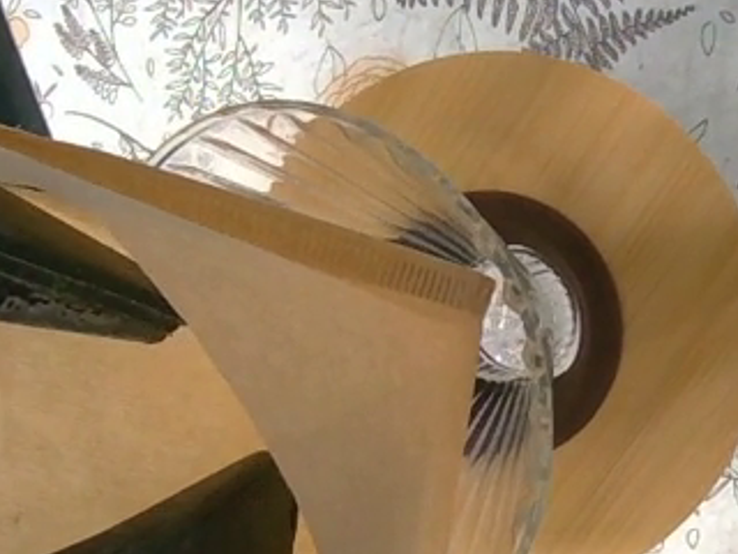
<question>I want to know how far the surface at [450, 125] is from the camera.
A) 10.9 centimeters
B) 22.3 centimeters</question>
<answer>B</answer>
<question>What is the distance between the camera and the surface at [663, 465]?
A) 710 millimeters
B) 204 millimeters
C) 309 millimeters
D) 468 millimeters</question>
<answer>B</answer>
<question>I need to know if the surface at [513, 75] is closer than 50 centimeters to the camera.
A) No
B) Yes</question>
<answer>B</answer>
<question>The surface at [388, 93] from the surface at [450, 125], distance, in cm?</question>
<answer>1.6 centimeters</answer>
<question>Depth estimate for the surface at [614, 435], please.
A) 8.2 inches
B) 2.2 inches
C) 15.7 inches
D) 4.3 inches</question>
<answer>A</answer>
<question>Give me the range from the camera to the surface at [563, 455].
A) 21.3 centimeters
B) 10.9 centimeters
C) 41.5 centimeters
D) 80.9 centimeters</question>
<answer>A</answer>
